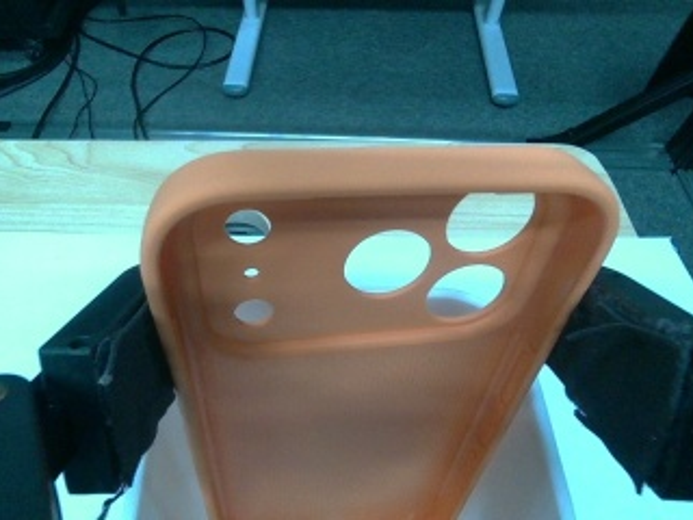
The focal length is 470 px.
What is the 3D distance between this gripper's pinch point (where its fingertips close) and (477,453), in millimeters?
49

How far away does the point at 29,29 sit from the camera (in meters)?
1.246

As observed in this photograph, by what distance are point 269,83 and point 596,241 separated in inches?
54.88

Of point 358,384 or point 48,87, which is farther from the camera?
point 48,87

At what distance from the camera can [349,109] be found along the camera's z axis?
130.4 centimetres

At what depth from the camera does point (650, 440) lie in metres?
0.072

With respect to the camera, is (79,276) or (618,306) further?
(79,276)

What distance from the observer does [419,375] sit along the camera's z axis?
9.4cm

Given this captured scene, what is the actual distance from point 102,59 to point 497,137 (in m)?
1.173

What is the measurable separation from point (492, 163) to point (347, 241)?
24mm

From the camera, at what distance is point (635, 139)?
1.277 m

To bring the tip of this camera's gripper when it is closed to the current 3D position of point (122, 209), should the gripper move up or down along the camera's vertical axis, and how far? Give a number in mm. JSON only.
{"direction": "up", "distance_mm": 39}

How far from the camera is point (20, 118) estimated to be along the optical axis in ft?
4.019

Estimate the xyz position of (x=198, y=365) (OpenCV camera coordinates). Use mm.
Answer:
(-27, 19, 84)

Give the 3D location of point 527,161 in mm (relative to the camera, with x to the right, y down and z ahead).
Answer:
(25, -14, 67)

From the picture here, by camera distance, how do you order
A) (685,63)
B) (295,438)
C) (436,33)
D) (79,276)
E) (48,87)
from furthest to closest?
(436,33), (48,87), (685,63), (79,276), (295,438)

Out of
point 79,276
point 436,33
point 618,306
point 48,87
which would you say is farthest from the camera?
point 436,33

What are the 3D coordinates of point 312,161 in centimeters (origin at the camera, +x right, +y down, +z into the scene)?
(-0.5, -1.3, 6.3)

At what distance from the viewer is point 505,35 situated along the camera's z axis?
1.523 metres

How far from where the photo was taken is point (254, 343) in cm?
8.4

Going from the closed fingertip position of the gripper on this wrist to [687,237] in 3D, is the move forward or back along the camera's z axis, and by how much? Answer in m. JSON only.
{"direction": "forward", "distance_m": 0.989}

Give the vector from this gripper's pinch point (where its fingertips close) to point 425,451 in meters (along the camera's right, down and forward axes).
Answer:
(0.017, 0.041, 0.004)

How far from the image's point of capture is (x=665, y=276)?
257 mm

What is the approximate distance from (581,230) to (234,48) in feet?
4.855

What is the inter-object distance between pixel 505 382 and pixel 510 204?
221mm

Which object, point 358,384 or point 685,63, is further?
point 685,63

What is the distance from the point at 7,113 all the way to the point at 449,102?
1.223 metres
